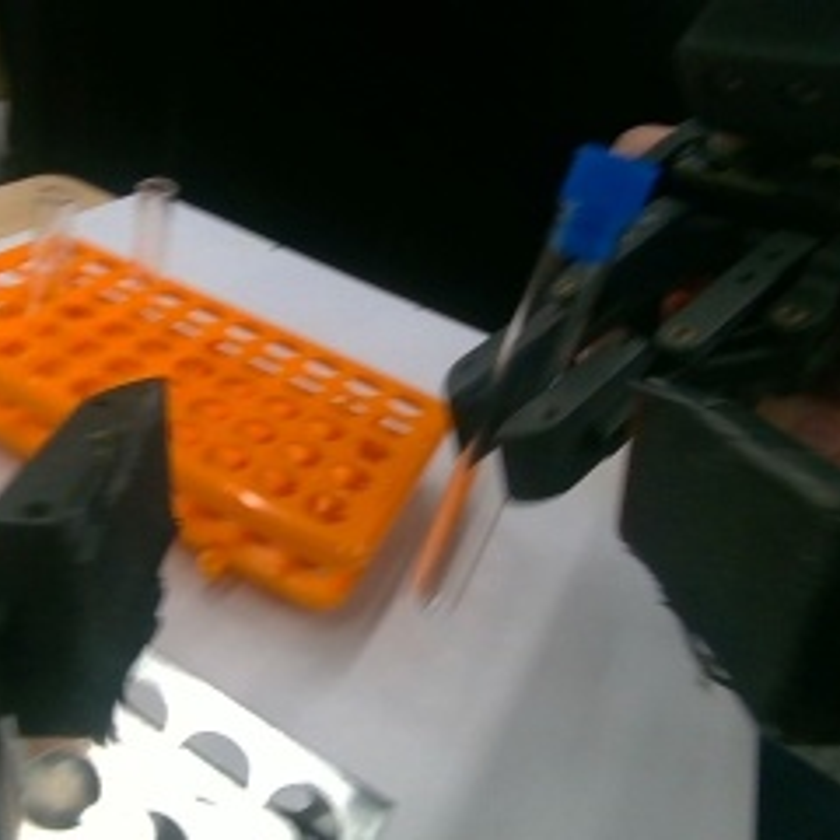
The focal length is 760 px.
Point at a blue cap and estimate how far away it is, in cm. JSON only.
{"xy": [614, 180], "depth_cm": 14.7}
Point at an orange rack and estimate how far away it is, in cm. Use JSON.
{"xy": [309, 435], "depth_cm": 32.3}
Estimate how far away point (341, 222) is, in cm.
122.6
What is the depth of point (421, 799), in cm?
25.5
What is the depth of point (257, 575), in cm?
29.7
